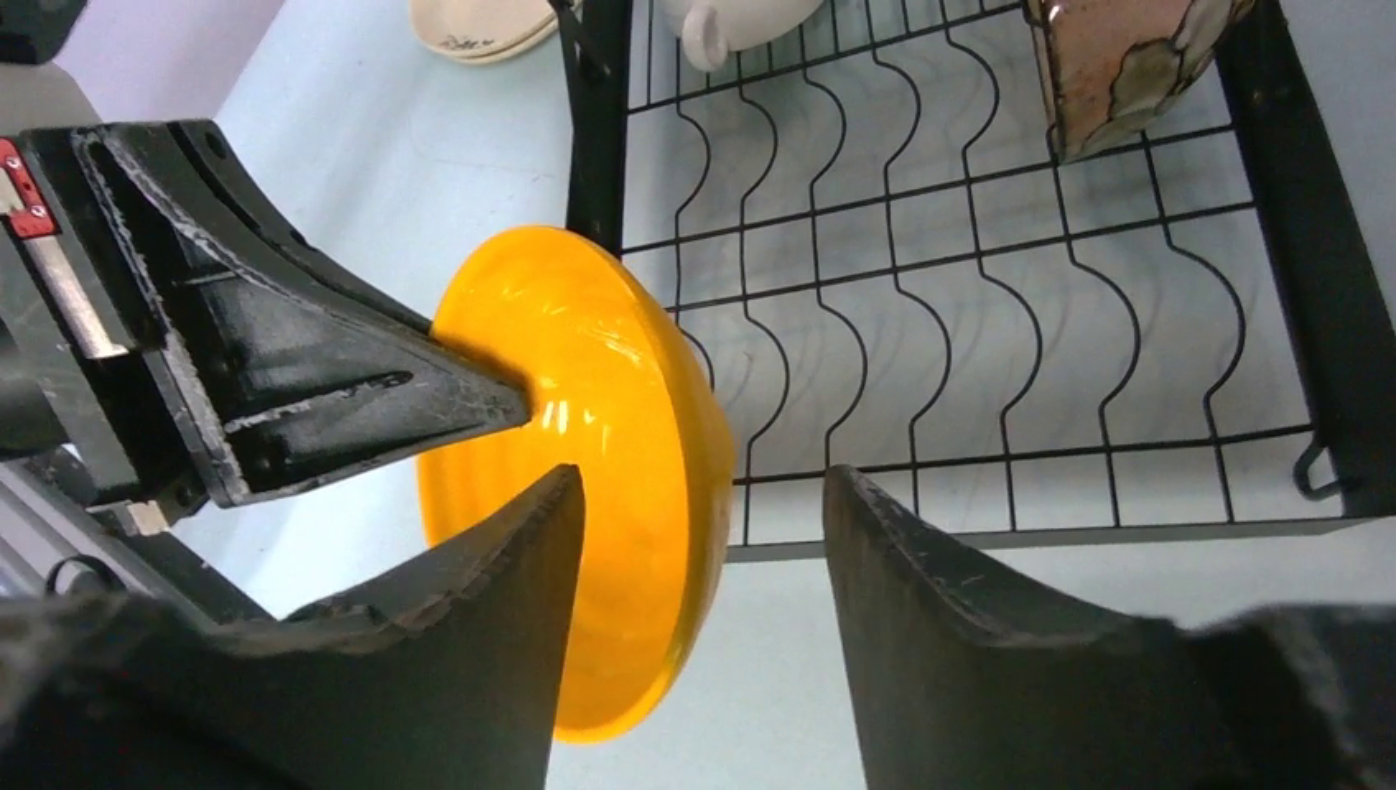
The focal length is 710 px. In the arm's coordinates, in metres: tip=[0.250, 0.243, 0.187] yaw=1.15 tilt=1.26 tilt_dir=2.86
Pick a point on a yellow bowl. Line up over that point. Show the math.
Yellow bowl: pixel (550, 313)
Where the gripper would land: (700, 481)
Error right in the picture: about -0.048 m
Error up in the picture: about 0.053 m
Picture right, in the arm's axes = (cos(yaw), sin(yaw)) = (cos(1.15), sin(1.15)) = (0.408, 0.913)
Picture up, in the arm's axes = (-sin(yaw), cos(yaw)) = (-0.913, 0.408)
Move = error right * picture right + error up * picture up = -0.048 * (0.408, 0.913) + 0.053 * (-0.913, 0.408) = (-0.068, -0.022) m
Target = tip + move = (0.250, 0.243) + (-0.068, -0.022) = (0.182, 0.221) m
Length of the move = sqrt((-0.068)^2 + (-0.022)^2) = 0.071 m
Already lined up (within 0.02 m)? 0.071 >= 0.02, so no
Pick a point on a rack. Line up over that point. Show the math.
Rack: pixel (1009, 328)
Where the gripper would land: (700, 481)
Error right in the picture: about 0.071 m
Error up in the picture: about 0.090 m
Picture right, in the arm's axes = (cos(yaw), sin(yaw)) = (cos(1.15), sin(1.15)) = (0.408, 0.913)
Picture up, in the arm's axes = (-sin(yaw), cos(yaw)) = (-0.913, 0.408)
Move = error right * picture right + error up * picture up = 0.071 * (0.408, 0.913) + 0.090 * (-0.913, 0.408) = (-0.053, 0.102) m
Target = tip + move = (0.250, 0.243) + (-0.053, 0.102) = (0.197, 0.345) m
Length of the move = sqrt((-0.053)^2 + 0.102^2) = 0.115 m
Already lined up (within 0.02 m)? 0.115 >= 0.02, so no
